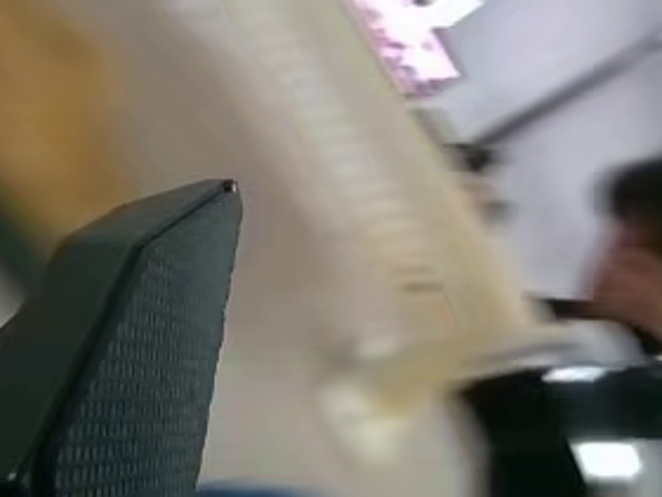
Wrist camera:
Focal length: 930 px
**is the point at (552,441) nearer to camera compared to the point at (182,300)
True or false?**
False

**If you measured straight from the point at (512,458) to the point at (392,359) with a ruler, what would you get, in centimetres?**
The distance is about 22.9 cm.

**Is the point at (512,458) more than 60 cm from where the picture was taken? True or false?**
False

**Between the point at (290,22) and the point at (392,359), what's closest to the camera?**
Looks like the point at (290,22).

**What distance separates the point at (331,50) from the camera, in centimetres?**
It's 37.7 cm away.

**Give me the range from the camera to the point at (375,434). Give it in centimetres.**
I'd estimate 43.8 cm.

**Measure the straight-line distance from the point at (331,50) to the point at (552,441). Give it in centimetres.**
Just about 19.5 cm.

